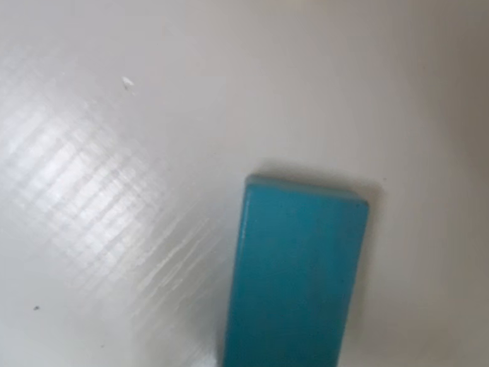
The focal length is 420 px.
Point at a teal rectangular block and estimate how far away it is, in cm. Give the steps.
Pixel: (303, 223)
Edges: (231, 296), (347, 313)
Size in the image = sqrt((347 - 231)^2 + (313 - 296)^2) = 117 px
Physical size: about 3.1 cm
Distance from the camera = focal length * physical size / size in the image = 420 * 3.1 / 117 = 11.1 cm
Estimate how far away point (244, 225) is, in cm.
10.5
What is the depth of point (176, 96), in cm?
10.6
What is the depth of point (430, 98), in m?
0.108
